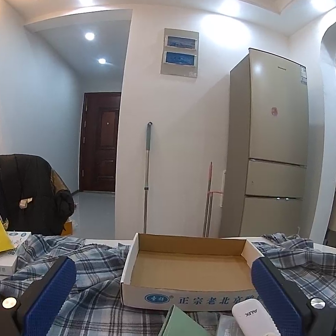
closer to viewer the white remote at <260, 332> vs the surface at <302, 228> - the white remote at <260, 332>
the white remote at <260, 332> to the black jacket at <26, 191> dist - 1.49 meters
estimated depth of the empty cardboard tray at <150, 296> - 0.23 meters
